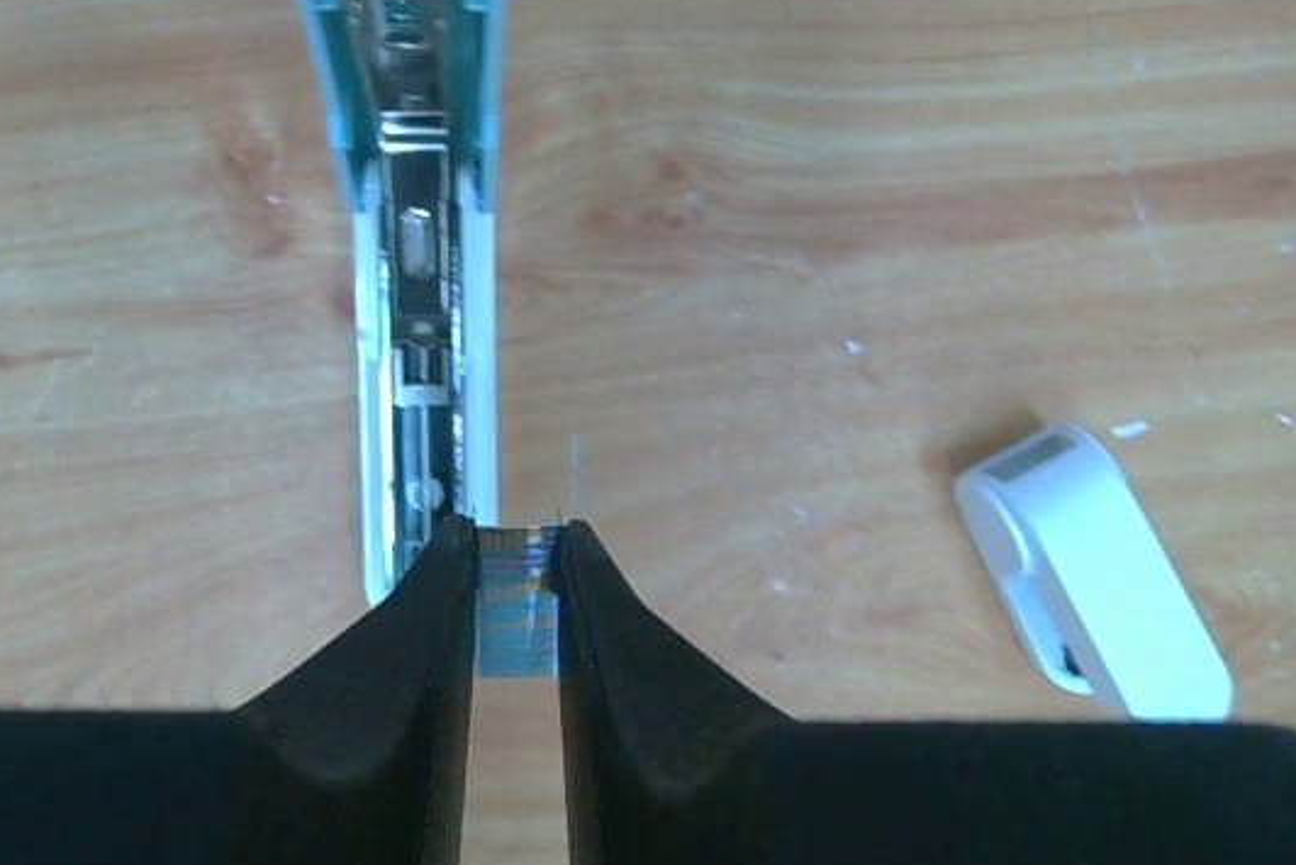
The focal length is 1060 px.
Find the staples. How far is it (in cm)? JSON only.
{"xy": [517, 603], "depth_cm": 14.5}
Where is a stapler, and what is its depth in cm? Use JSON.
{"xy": [422, 176], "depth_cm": 18.9}
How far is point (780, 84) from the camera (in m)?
0.231
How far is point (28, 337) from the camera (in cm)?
23.2
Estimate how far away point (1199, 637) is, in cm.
21.4
